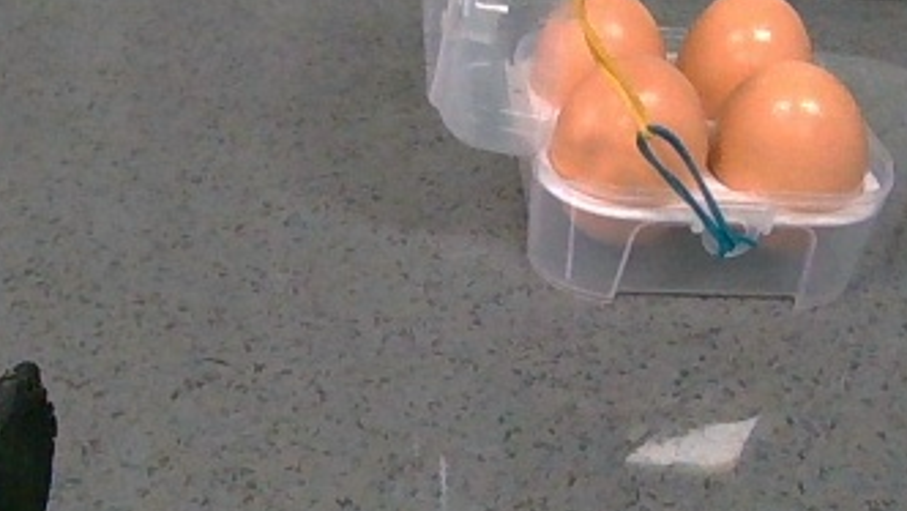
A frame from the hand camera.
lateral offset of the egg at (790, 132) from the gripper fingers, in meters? 0.095 m to the right
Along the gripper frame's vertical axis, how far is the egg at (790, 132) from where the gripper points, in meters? 0.063 m down
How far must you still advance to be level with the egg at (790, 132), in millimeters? 176 mm
